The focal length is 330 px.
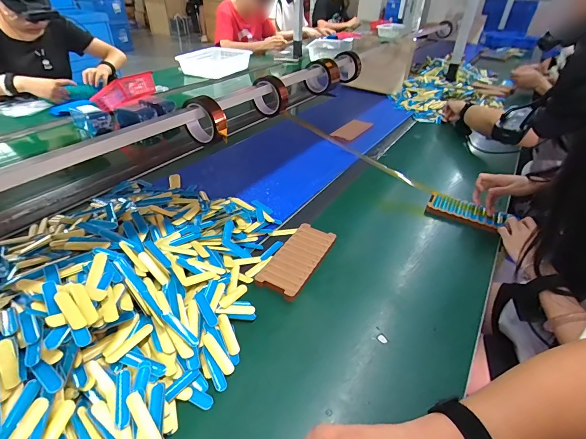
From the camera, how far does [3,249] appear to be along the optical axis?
58.9cm

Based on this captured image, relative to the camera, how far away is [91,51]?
1.542 metres

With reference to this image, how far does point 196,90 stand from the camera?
1.633 metres

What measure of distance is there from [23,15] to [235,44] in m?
1.437

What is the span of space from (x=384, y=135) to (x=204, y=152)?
57.8cm

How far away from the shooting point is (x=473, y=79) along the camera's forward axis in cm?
200.9

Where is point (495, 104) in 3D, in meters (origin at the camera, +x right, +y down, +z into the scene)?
(0.968, -0.548, 1.561)

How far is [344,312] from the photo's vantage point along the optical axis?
52.1 cm

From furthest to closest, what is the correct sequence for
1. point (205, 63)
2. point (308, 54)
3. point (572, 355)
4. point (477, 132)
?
point (308, 54) > point (205, 63) > point (477, 132) > point (572, 355)

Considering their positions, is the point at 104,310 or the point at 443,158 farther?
the point at 443,158

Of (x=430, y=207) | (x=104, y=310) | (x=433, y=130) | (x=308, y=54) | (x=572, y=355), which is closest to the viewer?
(x=572, y=355)

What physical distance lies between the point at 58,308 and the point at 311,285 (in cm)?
34.6

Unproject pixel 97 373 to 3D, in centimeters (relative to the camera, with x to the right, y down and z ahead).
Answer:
(-22.8, 17.9, 38.0)

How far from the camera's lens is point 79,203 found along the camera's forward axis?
732 millimetres

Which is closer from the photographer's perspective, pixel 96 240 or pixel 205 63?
pixel 96 240

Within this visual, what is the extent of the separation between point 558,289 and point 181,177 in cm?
81.3

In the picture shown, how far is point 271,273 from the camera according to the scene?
54.8 cm

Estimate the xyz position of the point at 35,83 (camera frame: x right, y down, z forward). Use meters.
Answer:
(-0.918, -0.486, 1.166)

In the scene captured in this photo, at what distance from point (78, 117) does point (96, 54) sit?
0.718 m

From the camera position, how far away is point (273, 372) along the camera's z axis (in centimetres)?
42.8

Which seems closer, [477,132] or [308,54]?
[477,132]

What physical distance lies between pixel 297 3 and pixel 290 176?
178.3cm

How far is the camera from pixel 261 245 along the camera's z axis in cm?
62.0
